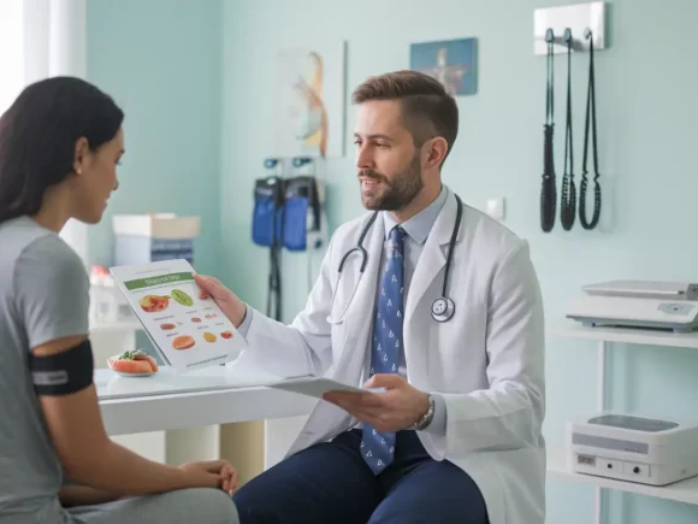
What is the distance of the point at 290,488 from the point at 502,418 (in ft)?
1.39

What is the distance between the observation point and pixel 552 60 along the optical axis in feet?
10.8

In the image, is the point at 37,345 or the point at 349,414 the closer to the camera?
the point at 37,345

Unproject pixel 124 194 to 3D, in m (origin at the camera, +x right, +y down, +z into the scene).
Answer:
(-0.88, -0.26, 4.05)

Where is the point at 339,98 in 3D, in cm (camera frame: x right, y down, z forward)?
(-3, -61, 389)

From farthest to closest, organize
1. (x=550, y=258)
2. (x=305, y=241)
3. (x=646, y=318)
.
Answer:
(x=305, y=241) → (x=550, y=258) → (x=646, y=318)

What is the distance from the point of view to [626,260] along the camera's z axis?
3.15 metres

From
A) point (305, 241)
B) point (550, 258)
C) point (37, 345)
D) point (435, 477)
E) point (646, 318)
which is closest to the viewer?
point (37, 345)

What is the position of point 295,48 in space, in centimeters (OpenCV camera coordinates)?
(-21, -83, 405)

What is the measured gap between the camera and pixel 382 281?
216cm

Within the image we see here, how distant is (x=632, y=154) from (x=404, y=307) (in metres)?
1.34

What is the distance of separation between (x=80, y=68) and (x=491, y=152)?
1.49 meters

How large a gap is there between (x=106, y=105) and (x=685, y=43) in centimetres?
206

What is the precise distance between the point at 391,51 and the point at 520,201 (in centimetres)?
77

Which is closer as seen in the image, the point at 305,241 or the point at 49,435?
the point at 49,435

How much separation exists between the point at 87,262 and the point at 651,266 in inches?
78.5

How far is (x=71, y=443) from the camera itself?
1.41 meters

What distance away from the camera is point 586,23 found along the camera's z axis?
10.4 ft

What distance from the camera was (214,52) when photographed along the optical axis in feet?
14.2

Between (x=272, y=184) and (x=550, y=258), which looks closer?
(x=550, y=258)

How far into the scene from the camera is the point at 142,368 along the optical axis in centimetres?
213

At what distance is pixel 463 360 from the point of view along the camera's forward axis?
201 cm

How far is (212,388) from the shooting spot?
205 centimetres
